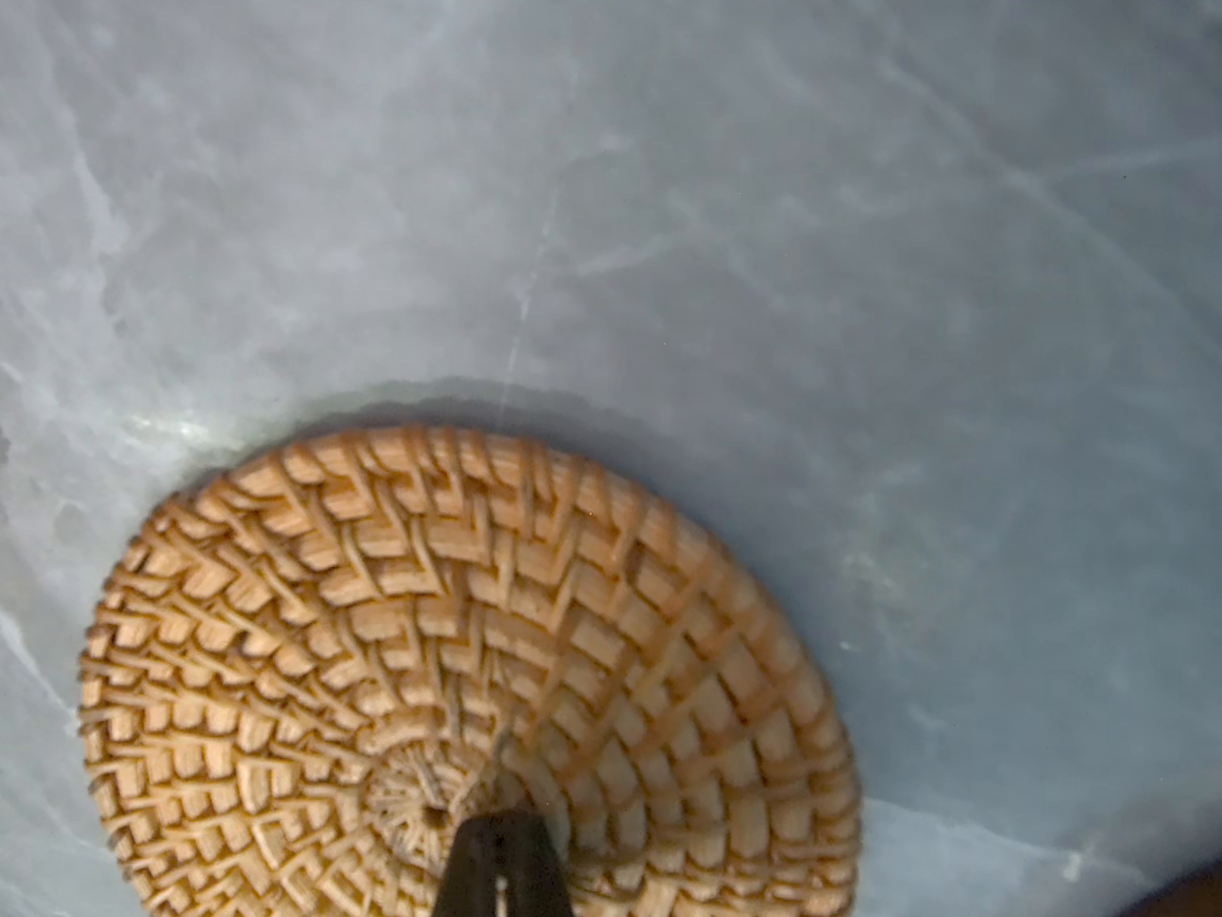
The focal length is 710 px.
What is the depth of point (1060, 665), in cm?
8.1
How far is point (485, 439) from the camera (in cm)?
8.2
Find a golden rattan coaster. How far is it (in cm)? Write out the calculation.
Pixel: (422, 628)
Endpoints: (83, 736), (854, 775)
Size in the image = √((854 − 83)² + (775 − 736)²) = 772 px
True size ≈ 10.5 cm
Depth = focal length × true size ÷ size in the image = 710 × 10.5 ÷ 772 = 9.7 cm
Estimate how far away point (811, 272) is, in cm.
7.3
